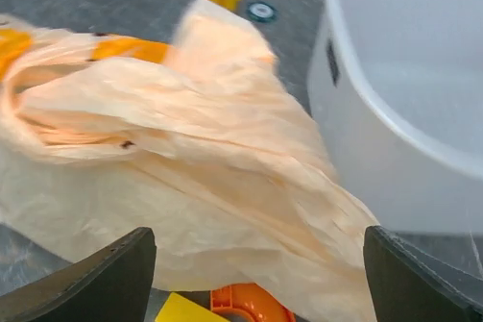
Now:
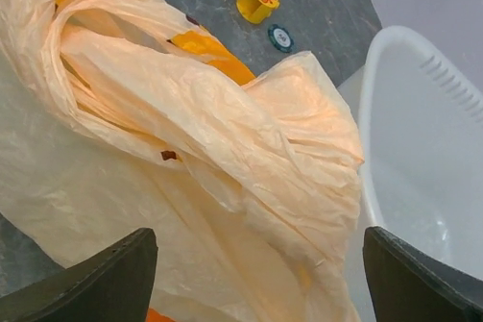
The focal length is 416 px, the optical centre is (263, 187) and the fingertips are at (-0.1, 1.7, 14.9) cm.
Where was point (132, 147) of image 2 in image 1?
[98, 152]
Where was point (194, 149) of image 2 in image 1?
[124, 124]
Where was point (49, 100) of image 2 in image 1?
[28, 151]
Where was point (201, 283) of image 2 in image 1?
[213, 232]
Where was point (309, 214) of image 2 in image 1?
[233, 124]
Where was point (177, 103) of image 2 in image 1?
[93, 98]
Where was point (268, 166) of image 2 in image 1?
[176, 104]
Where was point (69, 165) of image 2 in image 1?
[84, 195]
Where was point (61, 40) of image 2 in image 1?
[15, 105]
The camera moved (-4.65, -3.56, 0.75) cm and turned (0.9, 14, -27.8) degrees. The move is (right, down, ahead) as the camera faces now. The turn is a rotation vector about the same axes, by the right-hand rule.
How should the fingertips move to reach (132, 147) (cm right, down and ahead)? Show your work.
Same point in image 1: (98, 152)
Lens distortion: small
With the camera's turn undone = (98, 152) rotated by (-0.9, -14, 27.8) degrees = (11, 46)
Shift in x = 11 - 132 = -121 px
Pixels from centre = 11 - 263 = -252 px
Depth = (focal length * move right - pixels from centre * move ahead) / shift = (416 * (-4.65) - (-252) * 0.75) / (-121) = (-1934.4 - (-189)) / (-121) = -1745.4 / (-121) = 14.4 cm
Right of the camera = (x - centre x) * depth / focal length = (132 - 263) * 14.4 / 416 = -4.5 cm
Down from the camera = (y - centre y) * depth / focal length = (147 - 187) * 14.4 / 416 = -1.4 cm
From the fingertips = (right, down, depth) - fingertips = (-4.5, -1.4, 14.4) - (-0.1, 1.7, 14.9) = (-4.4, -3.1, -0.5) cm
Is that point where the fingertips would close? no
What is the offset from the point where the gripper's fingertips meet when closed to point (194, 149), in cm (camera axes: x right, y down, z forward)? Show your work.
Same point in image 1: (124, 124)
Lens distortion: small
With the camera's turn undone = (124, 124) rotated by (-0.9, -14, 27.8) degrees = (55, 35)
Shift in x = 55 - 194 = -139 px
Pixels from centre = 55 - 263 = -208 px
Depth = (focal length * move right - pixels from centre * move ahead) / shift = (416 * (-4.65) - (-208) * 0.75) / (-139) = (-1934.4 - (-156)) / (-139) = -1778.4 / (-139) = 12.8 cm
Right of the camera = (x - centre x) * depth / focal length = (194 - 263) * 12.8 / 416 = -2.1 cm
Down from the camera = (y - centre y) * depth / focal length = (149 - 187) * 12.8 / 416 = -1.2 cm
From the fingertips = (right, down, depth) - fingertips = (-2.1, -1.2, 12.8) - (-0.1, 1.7, 14.9) = (-2.0, -2.9, -2.1) cm
Is that point where the fingertips would close? no
